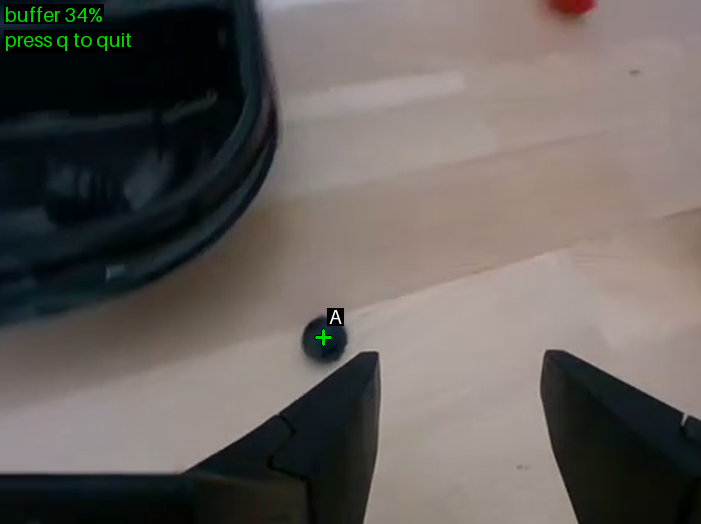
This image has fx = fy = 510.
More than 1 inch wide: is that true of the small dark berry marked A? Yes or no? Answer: no
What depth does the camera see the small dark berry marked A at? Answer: Close to 7 inches.
